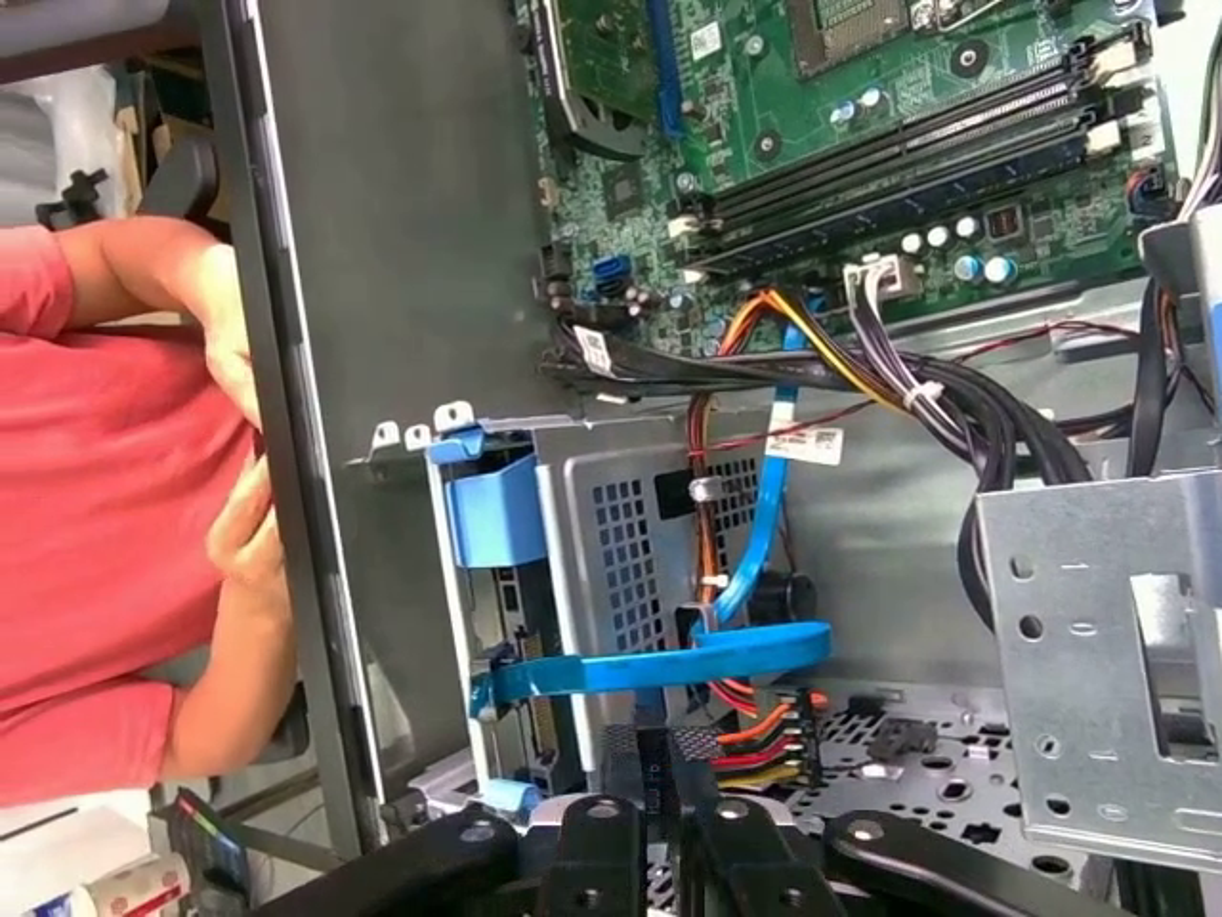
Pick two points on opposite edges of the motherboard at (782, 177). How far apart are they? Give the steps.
True span ≈ 25.5 cm
Edge pixels: (543, 177), (1175, 177)
Span in pixels = 1175 - 543 = 632 px
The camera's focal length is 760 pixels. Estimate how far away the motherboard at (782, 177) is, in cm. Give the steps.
Depth = focal length × true span / span in pixels = 760 × 25.5 / 632 = 30.7 cm
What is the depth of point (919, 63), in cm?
26.0
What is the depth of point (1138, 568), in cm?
11.5
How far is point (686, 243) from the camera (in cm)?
32.5
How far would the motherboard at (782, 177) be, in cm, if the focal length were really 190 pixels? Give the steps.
Depth = focal length × true span / span in pixels = 190 × 25.5 / 632 = 7.7 cm
